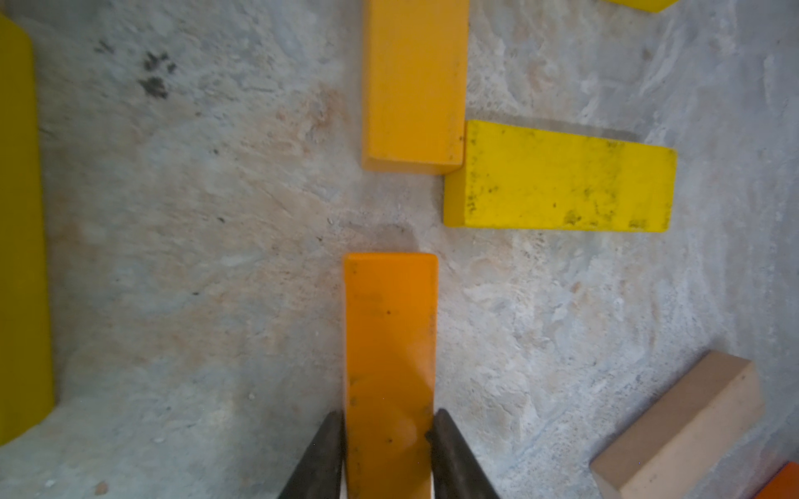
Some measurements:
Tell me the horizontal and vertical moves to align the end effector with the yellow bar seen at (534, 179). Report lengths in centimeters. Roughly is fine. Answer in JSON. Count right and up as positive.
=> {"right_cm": 5, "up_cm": 7}
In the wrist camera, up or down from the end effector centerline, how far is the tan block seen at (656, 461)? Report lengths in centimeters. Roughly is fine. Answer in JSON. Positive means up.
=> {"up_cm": -4}
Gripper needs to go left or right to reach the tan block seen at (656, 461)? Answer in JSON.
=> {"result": "right"}
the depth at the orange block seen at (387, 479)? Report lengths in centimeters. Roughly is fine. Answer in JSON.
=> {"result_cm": 8}
